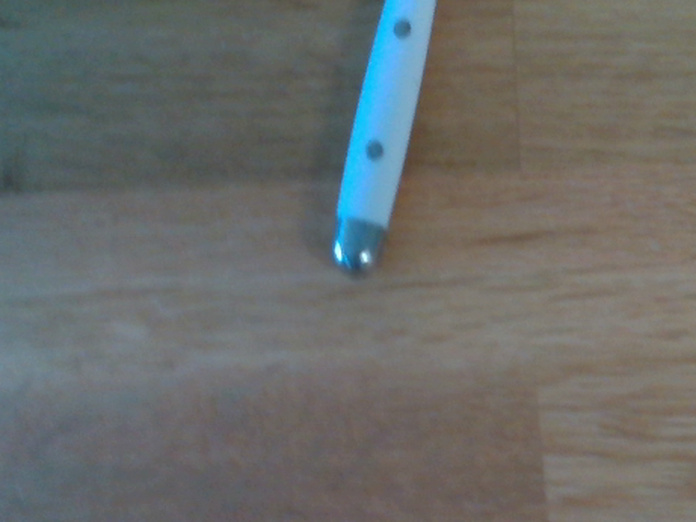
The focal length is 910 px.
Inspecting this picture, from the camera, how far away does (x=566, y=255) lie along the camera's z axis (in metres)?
0.259

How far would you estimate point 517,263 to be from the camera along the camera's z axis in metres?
0.260

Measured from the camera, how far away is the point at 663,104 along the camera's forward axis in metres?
0.263

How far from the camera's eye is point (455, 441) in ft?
0.839

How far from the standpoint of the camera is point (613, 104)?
0.867 feet

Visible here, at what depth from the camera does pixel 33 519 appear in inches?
10.29

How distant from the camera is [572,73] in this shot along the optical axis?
0.874 feet

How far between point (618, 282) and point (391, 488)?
86 millimetres

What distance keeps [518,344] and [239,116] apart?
4.16 inches

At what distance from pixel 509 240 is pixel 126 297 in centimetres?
11.2

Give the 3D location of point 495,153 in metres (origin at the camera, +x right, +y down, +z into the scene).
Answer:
(0.043, -0.031, 0.265)

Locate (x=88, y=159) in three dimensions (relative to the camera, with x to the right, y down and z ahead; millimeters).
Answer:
(-77, -30, 275)

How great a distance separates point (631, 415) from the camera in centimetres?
25.3

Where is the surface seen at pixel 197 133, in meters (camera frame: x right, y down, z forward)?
(-0.045, -0.038, 0.274)

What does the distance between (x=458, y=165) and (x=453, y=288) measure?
0.036m

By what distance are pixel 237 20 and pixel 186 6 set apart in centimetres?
1.6

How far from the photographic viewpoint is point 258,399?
261mm

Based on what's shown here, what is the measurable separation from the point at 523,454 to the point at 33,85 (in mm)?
181
